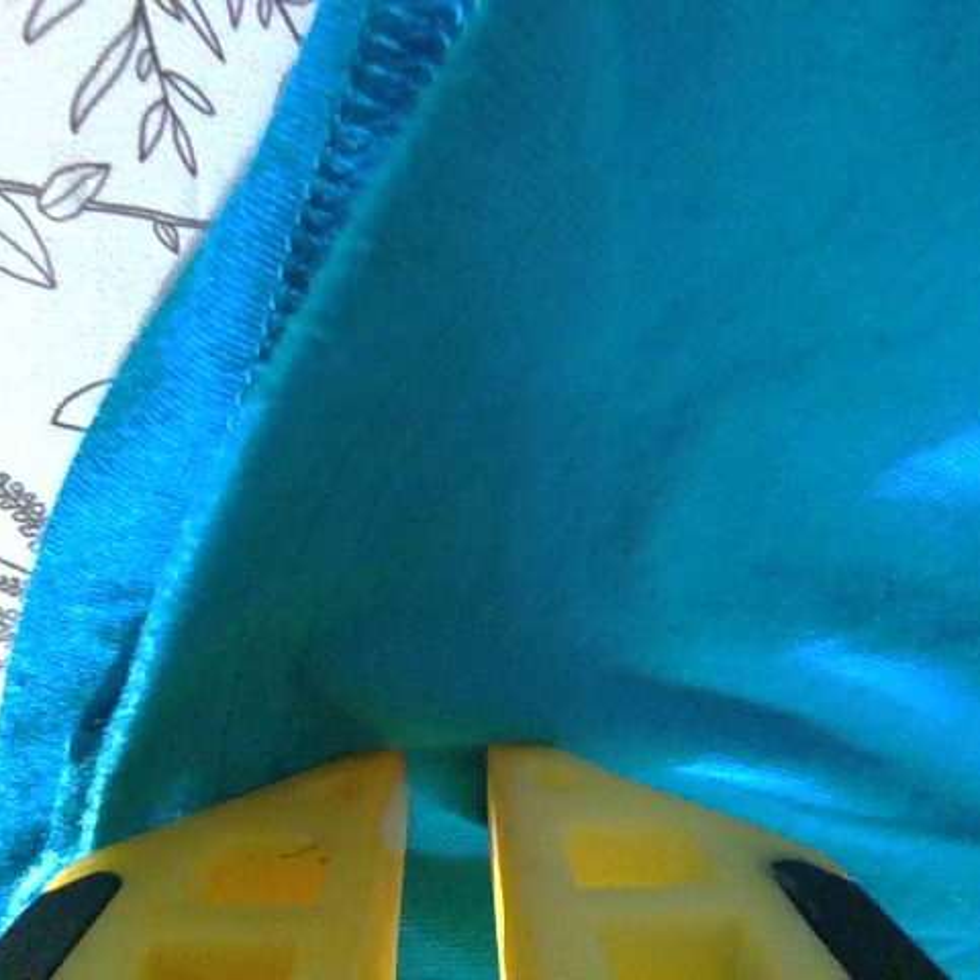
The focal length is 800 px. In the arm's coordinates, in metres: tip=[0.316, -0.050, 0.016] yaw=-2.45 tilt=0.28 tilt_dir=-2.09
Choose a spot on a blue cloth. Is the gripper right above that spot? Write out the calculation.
Blue cloth: at (625, 409)
Where the gripper would land: (444, 782)
Gap right in the image ≈ 0.019 m
Gap up in the image ≈ 0.044 m
Image right, in the arm's axes = (cos(yaw), sin(yaw)) = (cos(-2.45), sin(-2.45)) = (-0.770, -0.638)
Image up, in the arm's axes = (-sin(yaw), cos(yaw)) = (0.638, -0.770)
Move = gap right × image right + gap up × image up = 0.019 × (-0.770, -0.638) + 0.044 × (0.638, -0.770) = (0.013, -0.046) m
Target = tip + move = (0.316, -0.050) + (0.013, -0.046) = (0.329, -0.096) m
Length of the move = √(0.013² + (-0.046)²) = 0.048 m
Lined up (within 0.02 m)? 0.048 ≥ 0.02, so no
